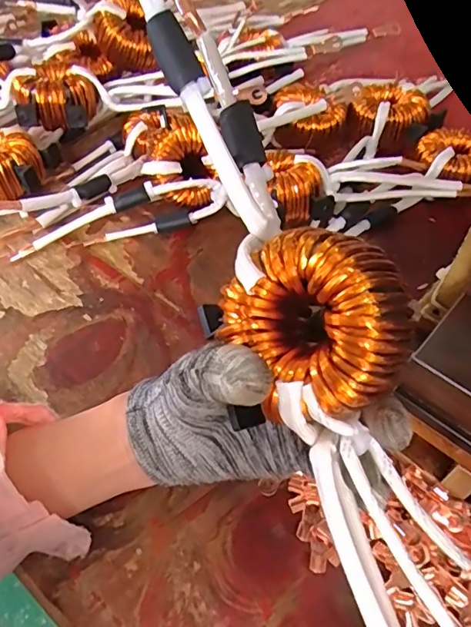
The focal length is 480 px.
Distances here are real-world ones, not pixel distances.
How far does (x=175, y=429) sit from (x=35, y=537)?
98 millimetres

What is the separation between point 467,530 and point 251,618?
13.3 cm

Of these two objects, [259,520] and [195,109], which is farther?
[259,520]

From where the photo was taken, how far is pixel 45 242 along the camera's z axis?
1.359 feet

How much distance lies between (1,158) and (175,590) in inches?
14.82

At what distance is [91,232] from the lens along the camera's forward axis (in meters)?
0.439

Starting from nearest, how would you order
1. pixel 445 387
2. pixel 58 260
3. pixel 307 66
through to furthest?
pixel 445 387, pixel 58 260, pixel 307 66

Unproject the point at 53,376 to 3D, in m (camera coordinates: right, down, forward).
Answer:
(-0.133, 0.046, 0.352)

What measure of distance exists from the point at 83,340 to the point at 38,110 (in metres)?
0.230

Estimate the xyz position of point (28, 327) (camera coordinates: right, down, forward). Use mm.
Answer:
(-164, 11, 380)

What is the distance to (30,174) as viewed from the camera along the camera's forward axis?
1.389 ft

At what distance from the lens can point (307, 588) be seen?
269 mm

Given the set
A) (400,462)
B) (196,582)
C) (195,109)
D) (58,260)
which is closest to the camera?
(195,109)

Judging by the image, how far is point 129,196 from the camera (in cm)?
40.3

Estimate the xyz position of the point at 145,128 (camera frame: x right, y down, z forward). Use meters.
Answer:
(-0.084, -0.174, 0.450)

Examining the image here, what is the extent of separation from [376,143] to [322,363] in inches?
14.68

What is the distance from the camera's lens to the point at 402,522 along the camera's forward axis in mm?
280

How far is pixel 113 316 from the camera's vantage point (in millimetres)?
383

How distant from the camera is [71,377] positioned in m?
0.350

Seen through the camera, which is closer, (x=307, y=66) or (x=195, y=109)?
(x=195, y=109)

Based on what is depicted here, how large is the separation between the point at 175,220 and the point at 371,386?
0.967 ft

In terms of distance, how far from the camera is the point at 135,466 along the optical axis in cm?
26.2

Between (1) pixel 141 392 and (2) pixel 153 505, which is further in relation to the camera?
(2) pixel 153 505
